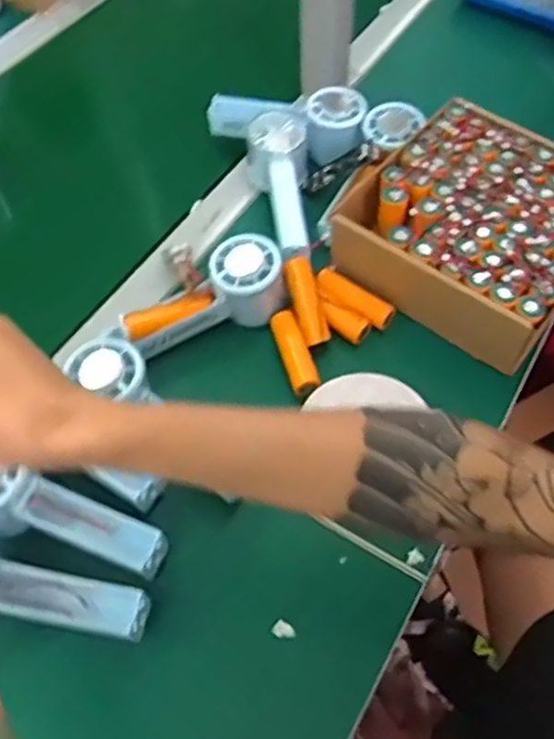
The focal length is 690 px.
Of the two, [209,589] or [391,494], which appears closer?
[391,494]

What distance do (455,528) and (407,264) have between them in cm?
23.6

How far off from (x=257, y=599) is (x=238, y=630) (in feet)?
0.084

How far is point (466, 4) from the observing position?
81.4 centimetres

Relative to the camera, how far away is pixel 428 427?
0.357 m

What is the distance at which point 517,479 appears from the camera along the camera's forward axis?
1.131 feet

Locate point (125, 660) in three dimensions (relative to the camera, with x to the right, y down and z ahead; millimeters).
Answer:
(-103, 200, 493)

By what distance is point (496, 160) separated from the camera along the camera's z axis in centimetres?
57.9

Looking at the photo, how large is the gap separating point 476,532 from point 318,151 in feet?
1.418

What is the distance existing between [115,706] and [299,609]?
0.138m

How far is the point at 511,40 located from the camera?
2.624ft

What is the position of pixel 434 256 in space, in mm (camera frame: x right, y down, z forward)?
(122, -87, 518)

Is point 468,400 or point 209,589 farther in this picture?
point 468,400

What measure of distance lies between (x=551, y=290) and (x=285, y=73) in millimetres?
689

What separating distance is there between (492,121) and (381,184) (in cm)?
12.6

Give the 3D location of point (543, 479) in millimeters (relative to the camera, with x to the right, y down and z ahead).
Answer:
(133, 55, 340)

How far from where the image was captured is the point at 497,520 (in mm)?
351

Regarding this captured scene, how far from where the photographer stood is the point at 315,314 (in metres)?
0.556

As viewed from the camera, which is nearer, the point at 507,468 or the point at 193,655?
the point at 507,468

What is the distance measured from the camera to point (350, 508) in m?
0.362

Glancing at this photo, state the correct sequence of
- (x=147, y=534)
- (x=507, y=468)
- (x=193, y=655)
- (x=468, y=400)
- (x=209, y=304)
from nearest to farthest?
1. (x=507, y=468)
2. (x=147, y=534)
3. (x=193, y=655)
4. (x=209, y=304)
5. (x=468, y=400)

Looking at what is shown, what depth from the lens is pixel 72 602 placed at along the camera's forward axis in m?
0.456

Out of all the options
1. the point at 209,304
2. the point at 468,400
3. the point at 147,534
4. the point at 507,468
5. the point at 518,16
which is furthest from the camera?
the point at 518,16
